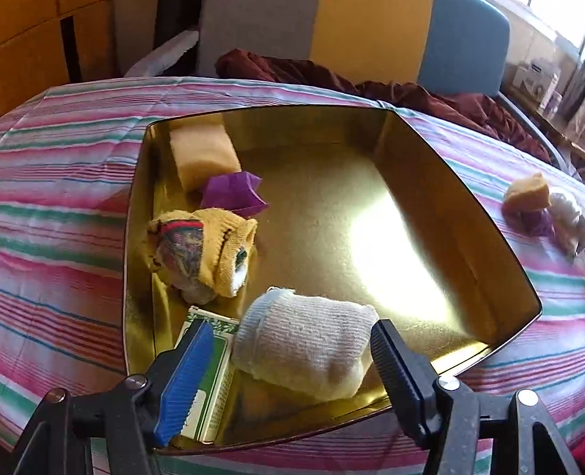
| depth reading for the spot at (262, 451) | 5.4 in |
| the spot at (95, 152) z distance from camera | 11.4 in |
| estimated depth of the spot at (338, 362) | 5.1 in |
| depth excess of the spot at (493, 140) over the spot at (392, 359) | 15.1 in |
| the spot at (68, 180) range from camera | 10.1 in |
